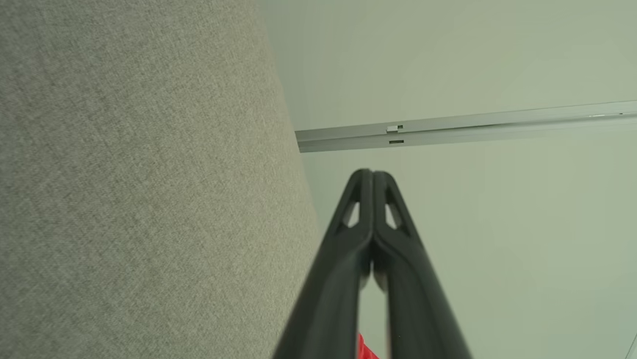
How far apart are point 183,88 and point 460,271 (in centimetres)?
95.9

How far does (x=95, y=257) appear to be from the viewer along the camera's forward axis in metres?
0.173

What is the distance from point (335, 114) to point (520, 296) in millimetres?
795

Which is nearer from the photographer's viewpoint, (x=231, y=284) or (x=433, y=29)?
(x=231, y=284)

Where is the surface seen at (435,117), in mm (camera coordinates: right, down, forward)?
(256, -137, 756)

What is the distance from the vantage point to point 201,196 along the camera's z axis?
0.248 metres

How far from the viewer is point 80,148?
0.550 feet

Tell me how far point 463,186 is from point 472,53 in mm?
317

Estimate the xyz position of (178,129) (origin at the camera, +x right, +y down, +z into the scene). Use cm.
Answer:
(-8.4, -3.1, 22.9)

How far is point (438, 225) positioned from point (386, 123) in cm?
32.0

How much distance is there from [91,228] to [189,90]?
107 mm

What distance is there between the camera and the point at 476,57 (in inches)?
26.70

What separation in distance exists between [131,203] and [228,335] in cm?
13.0

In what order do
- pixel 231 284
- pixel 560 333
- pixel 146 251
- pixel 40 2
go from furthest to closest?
1. pixel 560 333
2. pixel 231 284
3. pixel 146 251
4. pixel 40 2

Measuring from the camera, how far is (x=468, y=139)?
30.40 inches

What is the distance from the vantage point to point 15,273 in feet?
0.468

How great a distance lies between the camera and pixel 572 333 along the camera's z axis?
110.3 cm

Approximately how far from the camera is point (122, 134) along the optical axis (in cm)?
18.9

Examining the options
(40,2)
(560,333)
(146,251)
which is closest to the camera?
(40,2)

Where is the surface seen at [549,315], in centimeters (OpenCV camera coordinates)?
(72.8, 43.3, 106.6)

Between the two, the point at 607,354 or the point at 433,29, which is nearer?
the point at 433,29

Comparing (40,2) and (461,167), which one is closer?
(40,2)

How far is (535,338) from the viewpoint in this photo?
1147 millimetres
